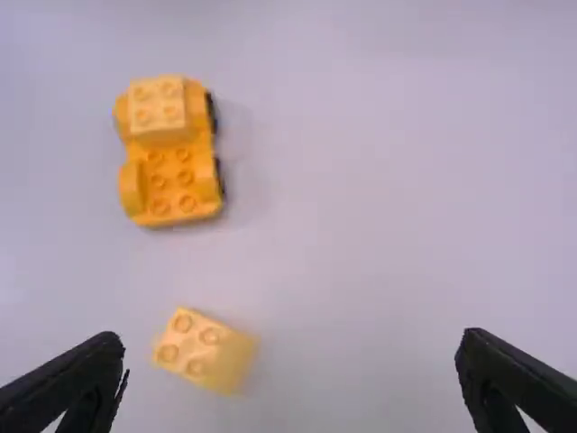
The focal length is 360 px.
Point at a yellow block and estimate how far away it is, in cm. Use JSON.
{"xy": [194, 349], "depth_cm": 17.5}
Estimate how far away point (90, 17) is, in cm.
27.2
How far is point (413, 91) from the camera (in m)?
0.257
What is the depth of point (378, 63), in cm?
26.4
